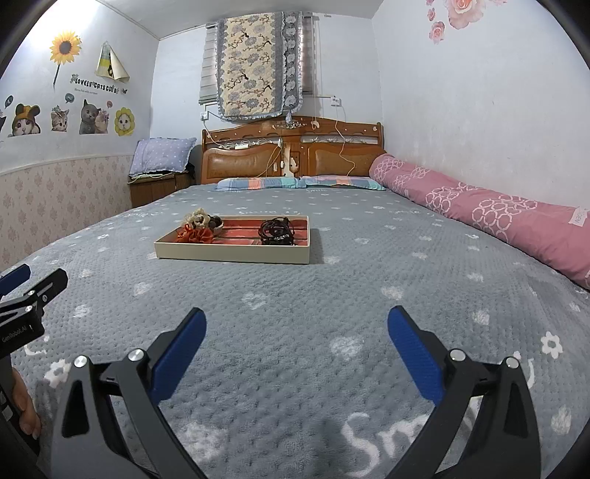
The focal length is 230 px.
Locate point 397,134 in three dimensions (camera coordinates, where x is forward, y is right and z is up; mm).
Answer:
(1681, 884, 935)

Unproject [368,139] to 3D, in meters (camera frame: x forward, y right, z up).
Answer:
(2.003, 0.722, 1.016)

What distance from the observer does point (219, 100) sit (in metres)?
1.84

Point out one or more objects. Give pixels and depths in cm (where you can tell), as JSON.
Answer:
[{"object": "black cords", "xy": [277, 231]}, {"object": "tray", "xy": [236, 254], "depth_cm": 41.2}, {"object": "blanket", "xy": [368, 287], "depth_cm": 32.6}]

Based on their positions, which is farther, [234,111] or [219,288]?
[234,111]

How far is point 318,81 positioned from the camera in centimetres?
184.1

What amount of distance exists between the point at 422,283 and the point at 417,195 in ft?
3.02

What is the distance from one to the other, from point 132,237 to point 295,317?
575mm

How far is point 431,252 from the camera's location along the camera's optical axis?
17.36 inches

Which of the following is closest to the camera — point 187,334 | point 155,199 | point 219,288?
point 187,334

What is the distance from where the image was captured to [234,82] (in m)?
1.77

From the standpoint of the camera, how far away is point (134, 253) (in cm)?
44.2

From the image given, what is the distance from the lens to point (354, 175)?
6.328ft

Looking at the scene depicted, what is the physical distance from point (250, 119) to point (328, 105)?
77.4 cm

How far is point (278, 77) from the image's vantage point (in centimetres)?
178.4

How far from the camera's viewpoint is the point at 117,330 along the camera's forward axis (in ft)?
0.68

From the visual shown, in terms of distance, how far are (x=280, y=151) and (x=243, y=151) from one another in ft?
1.14

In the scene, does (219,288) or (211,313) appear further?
(219,288)
